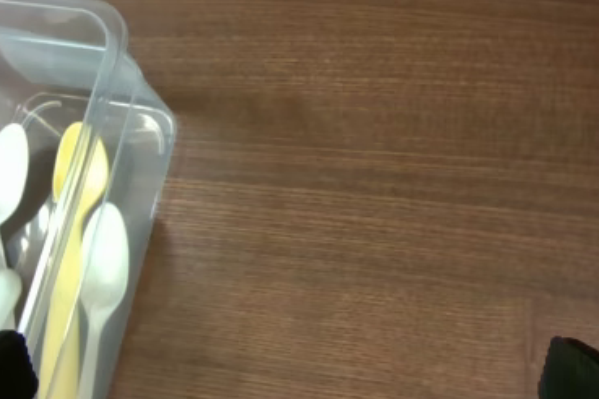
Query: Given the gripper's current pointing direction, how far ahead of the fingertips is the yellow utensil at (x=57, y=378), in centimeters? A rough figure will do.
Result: 13 cm.
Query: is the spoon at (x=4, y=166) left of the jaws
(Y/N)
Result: Y.
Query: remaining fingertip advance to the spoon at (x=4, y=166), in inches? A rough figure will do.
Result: 8 in.
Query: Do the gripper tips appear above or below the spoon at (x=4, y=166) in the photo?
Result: Below.
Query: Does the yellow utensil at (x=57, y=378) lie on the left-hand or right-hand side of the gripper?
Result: Left.
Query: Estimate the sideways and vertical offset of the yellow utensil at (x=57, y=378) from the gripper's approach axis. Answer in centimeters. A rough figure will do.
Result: 12 cm to the left, 14 cm down.
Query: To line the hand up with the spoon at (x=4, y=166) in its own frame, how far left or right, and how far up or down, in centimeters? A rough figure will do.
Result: 17 cm to the left, 6 cm down.
